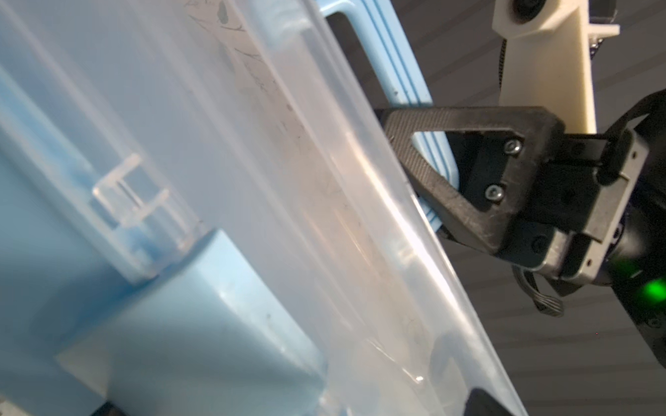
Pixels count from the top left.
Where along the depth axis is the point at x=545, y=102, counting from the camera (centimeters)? 18.9
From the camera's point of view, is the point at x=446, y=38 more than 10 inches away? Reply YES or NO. YES.
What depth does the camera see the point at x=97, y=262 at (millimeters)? 68
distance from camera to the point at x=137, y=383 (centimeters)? 7.3
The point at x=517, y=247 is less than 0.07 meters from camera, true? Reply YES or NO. NO.
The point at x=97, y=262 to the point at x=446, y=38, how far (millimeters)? 601
